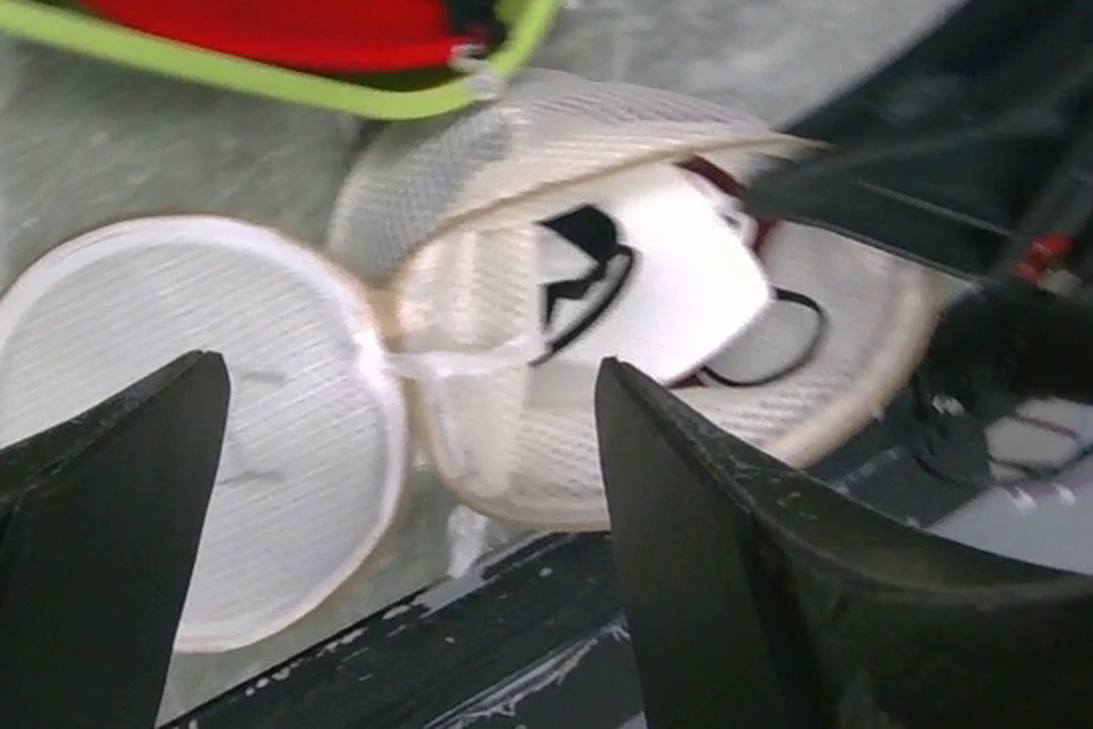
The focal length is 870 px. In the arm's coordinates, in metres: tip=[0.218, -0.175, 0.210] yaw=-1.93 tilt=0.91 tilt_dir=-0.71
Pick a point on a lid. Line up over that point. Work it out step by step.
Lid: pixel (163, 287)
Going straight down, the gripper lands at: (241, 292)
Offset right in the image ≈ -0.024 m
Offset up in the image ≈ 0.001 m
Image right, in the arm's axes = (cos(yaw), sin(yaw)) = (cos(-1.93), sin(-1.93)) = (-0.352, -0.936)
Image up, in the arm's axes = (-sin(yaw), cos(yaw)) = (0.936, -0.352)
Move = offset right × image right + offset up × image up = -0.024 × (-0.352, -0.936) + 0.001 × (0.936, -0.352) = (0.009, 0.022) m
Target = tip + move = (0.218, -0.175) + (0.009, 0.022) = (0.227, -0.153) m
Distance to move = √(0.009² + 0.022²) = 0.024 m
Lined up already (within 0.02 m)? 0.024 ≥ 0.02, so no
